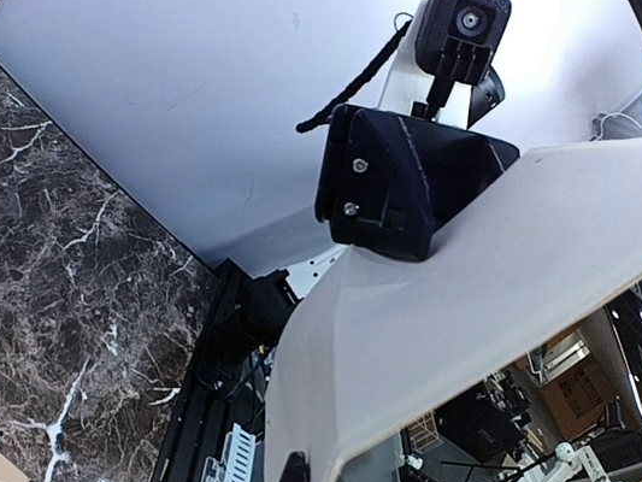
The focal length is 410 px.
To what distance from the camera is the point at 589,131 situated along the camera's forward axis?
659mm

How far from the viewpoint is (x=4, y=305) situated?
13.09 inches

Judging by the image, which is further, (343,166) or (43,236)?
(43,236)

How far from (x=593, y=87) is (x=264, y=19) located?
1.970ft

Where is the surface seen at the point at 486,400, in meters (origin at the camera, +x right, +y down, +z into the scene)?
(1.400, 1.331, 3.121)

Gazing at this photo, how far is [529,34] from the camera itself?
58.9cm

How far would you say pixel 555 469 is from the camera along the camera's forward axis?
0.703 m

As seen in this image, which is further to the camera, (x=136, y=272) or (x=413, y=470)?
(x=413, y=470)

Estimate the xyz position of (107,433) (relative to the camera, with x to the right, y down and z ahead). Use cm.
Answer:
(-21.3, 19.4, 34.7)

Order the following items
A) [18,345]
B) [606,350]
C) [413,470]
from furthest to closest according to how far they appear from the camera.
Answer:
[606,350], [413,470], [18,345]

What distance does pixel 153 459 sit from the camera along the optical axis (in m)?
0.369

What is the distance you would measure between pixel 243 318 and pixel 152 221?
0.820 feet

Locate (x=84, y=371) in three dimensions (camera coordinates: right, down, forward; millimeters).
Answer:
(-249, 138, 373)

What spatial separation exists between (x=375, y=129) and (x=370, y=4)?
523 mm

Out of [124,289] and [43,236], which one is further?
[124,289]

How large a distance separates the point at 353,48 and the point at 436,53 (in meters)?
0.478

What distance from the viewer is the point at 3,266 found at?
0.357 m

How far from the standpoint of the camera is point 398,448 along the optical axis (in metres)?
0.805

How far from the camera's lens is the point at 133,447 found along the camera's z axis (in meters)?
0.360

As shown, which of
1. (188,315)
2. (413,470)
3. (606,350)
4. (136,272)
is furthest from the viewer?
(606,350)

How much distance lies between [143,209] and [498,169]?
0.609 meters

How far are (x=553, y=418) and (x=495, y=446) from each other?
242.8cm

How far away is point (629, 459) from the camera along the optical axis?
1.730 metres
